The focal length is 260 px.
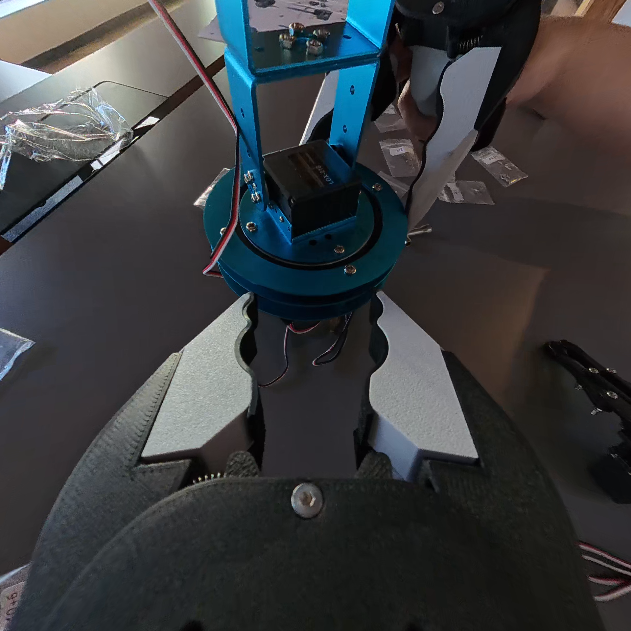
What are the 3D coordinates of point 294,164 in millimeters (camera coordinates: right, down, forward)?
(-11, -78, 136)

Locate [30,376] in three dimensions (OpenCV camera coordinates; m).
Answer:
(-0.187, 0.040, 0.174)

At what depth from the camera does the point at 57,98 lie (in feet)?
1.06

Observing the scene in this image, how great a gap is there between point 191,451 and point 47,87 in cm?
51.7

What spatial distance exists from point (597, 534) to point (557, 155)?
16.09 inches

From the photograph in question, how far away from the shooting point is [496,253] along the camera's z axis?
255mm

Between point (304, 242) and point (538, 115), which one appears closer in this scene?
point (304, 242)

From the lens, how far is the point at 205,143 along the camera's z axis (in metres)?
0.30

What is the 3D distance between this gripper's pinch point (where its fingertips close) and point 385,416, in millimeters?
95

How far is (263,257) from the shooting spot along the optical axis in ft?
0.46

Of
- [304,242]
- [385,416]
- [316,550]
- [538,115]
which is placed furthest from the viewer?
[538,115]

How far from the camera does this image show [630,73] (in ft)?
0.60

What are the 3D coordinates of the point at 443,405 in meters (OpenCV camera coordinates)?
(0.035, 0.024, 0.072)

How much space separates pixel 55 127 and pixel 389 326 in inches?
16.42

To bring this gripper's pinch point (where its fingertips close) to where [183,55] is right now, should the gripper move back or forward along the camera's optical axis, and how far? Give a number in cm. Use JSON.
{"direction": "forward", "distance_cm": 24.6}

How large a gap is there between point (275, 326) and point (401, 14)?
0.708 ft

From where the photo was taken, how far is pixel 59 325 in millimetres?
192

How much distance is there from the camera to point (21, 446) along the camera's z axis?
0.511ft

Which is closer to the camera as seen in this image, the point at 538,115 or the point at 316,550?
the point at 316,550

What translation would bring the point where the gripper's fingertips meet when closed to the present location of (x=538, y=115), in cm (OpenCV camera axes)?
(32.6, -27.8, 23.4)

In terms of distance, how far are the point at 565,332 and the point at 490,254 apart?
89 mm

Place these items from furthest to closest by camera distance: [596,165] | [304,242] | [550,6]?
[550,6], [596,165], [304,242]

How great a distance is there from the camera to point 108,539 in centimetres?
4.9

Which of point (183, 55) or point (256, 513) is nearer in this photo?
point (256, 513)

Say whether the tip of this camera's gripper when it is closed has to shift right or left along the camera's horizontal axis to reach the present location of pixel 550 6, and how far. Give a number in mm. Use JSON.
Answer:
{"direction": "right", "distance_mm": 3326}

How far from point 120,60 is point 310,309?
510mm

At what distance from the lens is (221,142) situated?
30.6 centimetres
